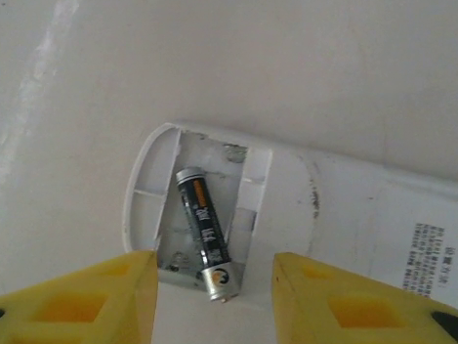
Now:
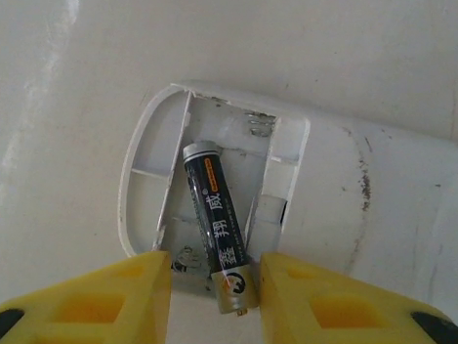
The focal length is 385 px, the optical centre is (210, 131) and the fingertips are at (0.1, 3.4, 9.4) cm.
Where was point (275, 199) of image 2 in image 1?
[248, 211]
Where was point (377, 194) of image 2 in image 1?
[324, 206]
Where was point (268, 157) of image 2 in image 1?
[241, 179]
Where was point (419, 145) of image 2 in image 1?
[355, 167]
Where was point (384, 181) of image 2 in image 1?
[329, 195]
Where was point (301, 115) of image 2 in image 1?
[265, 146]
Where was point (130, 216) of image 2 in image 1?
[133, 228]
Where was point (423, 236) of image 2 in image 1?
[361, 238]
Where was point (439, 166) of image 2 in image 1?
[371, 183]
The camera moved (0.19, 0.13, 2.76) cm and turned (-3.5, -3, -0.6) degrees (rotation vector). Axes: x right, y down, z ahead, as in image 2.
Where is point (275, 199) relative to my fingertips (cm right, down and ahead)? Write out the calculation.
Same point in image 1: (248, 211)
Lens distortion: small
With the camera's turn undone = (248, 211) rotated by (3.5, 3, 0.6) degrees = (267, 188)
Disparity in y = 188 - 199 = -11 px
Pixels from centre = 188 - 131 = 57 px
Depth = (focal length * move down - pixels from centre * move ahead) / disparity = (385 * 0.13 - 57 * 2.76) / (-11) = (50.05 - 157.32) / (-11) = -107.27 / (-11) = 9.8 cm
Right of the camera = (x - centre x) * depth / focal length = (275 - 210) * 9.8 / 385 = 1.7 cm
Down from the camera = (y - centre y) * depth / focal length = (199 - 131) * 9.8 / 385 = 1.7 cm
Offset = (right, down, depth) - fingertips = (1.7, 1.7, 9.8) - (0.1, 3.4, 9.4) = (1.6, -1.7, 0.4) cm
Between the fingers? maybe
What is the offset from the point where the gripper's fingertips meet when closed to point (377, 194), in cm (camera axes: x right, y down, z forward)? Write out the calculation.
Same point in image 1: (324, 206)
Lens distortion: small
With the camera's turn undone = (324, 206) rotated by (3.5, 3, 0.6) degrees = (344, 184)
Disparity in x = 344 - 377 = -33 px
Pixels from centre = 344 - 210 = 134 px
Depth = (focal length * move right - pixels from centre * move ahead) / disparity = (385 * 0.19 - 134 * 2.76) / (-33) = (73.15 - 369.84) / (-33) = -296.69 / (-33) = 9.0 cm
Right of the camera = (x - centre x) * depth / focal length = (377 - 210) * 9.0 / 385 = 3.9 cm
Down from the camera = (y - centre y) * depth / focal length = (194 - 131) * 9.0 / 385 = 1.5 cm
Offset = (right, down, depth) - fingertips = (3.9, 1.5, 9.0) - (0.1, 3.4, 9.4) = (3.8, -1.9, -0.4) cm
Between the fingers? no
